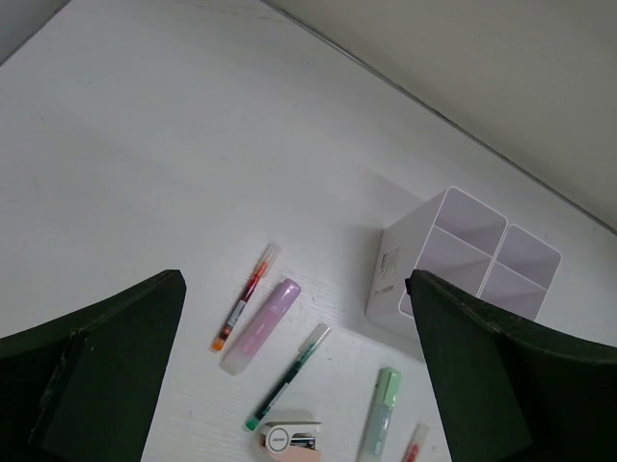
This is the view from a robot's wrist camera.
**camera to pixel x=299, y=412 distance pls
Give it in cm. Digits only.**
41.1

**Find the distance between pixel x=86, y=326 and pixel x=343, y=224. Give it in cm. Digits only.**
44.4

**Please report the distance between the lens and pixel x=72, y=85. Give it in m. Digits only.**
0.425

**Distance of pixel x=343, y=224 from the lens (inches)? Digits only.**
20.5

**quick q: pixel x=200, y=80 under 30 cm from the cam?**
No

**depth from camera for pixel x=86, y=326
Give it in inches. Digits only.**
3.5

